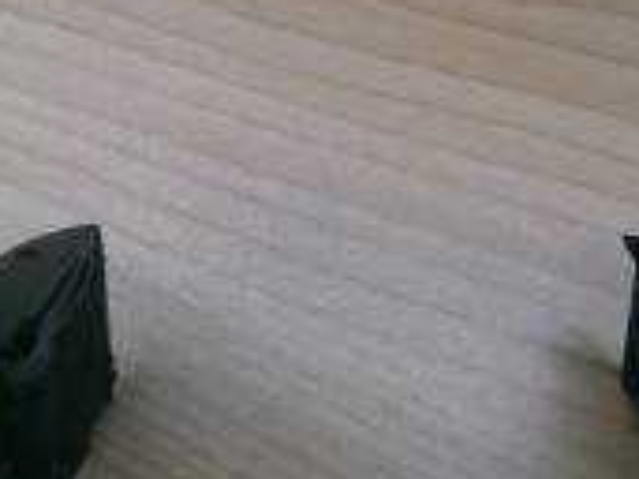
**Question:** how far apart the point at x=323, y=84 and the point at x=24, y=20
A. 53 millimetres
B. 366 millimetres
C. 192 millimetres
D. 101 millimetres
**Answer:** A.

**Question:** What's the range from the camera to the point at x=409, y=387?
A. 108 millimetres
B. 77 millimetres
**Answer:** A.

**Question:** How far into the scene is the point at x=603, y=312, counting from the camera?
A. 193 millimetres
B. 114 millimetres
**Answer:** B.

**Question:** camera to the point at x=136, y=323 distance pls
A. 64 millimetres
B. 111 millimetres
C. 37 millimetres
D. 193 millimetres
**Answer:** B.

**Question:** Tell me by how much the point at x=24, y=20 is farther from the camera than the point at x=214, y=316.
A. 45 millimetres
B. 25 millimetres
**Answer:** B.

